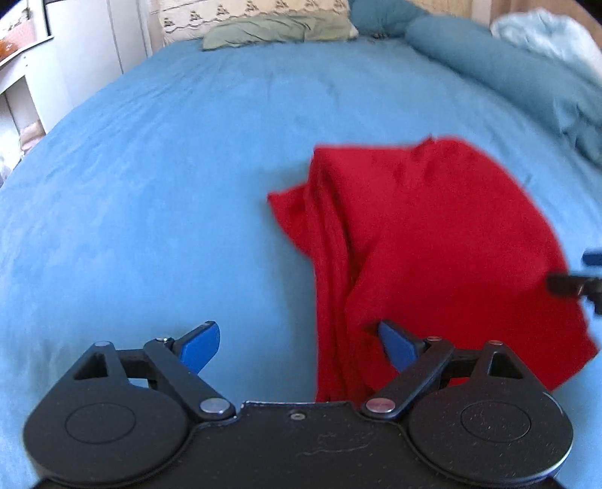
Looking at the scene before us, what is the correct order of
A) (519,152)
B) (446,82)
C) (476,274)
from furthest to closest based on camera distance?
1. (446,82)
2. (519,152)
3. (476,274)

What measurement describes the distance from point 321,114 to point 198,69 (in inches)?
20.07

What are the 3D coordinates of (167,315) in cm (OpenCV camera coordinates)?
(-8.2, 3.5, 15.6)

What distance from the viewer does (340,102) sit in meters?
0.373

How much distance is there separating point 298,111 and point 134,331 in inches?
13.11

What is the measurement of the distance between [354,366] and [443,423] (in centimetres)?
8.8

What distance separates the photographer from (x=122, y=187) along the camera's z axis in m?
0.243

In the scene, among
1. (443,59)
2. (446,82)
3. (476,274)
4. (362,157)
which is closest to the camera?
(476,274)

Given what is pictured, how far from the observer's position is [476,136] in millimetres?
328

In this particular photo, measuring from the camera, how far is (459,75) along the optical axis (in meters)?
0.582

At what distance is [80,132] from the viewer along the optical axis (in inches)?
14.32

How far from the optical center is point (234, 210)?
214mm

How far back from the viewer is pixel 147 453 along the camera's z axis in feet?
0.128

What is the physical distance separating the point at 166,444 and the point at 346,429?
3.9 cm

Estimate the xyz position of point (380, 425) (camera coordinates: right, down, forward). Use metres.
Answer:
(0.018, 0.038, 0.053)

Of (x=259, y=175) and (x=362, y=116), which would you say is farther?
(x=362, y=116)

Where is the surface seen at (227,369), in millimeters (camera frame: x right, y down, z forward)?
(-39, 59, 137)

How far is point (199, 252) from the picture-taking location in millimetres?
187

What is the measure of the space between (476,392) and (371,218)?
0.457 ft

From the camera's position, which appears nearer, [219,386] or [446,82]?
[219,386]

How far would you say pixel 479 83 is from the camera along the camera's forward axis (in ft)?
1.795

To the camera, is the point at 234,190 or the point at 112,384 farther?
the point at 234,190

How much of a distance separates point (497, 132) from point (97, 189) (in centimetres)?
59.4
